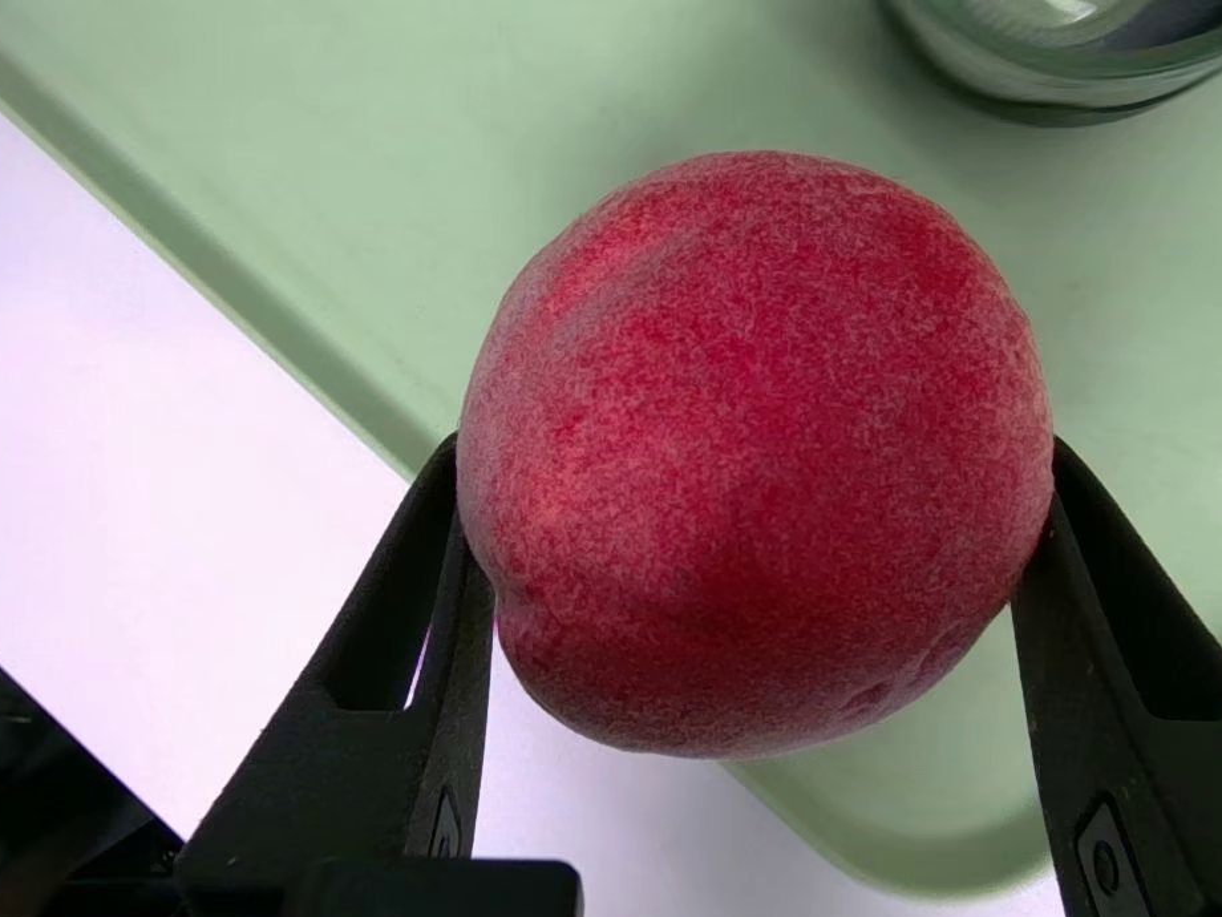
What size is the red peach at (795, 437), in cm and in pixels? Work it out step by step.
Physical size ≈ 6.5 cm
Edges: (469, 543), (1038, 360)
Size in pixels = sqrt((1038 - 469)^2 + (543 - 360)^2) = 598 px
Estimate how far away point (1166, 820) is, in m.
0.071
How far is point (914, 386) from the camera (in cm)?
8.4
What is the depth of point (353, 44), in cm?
19.4
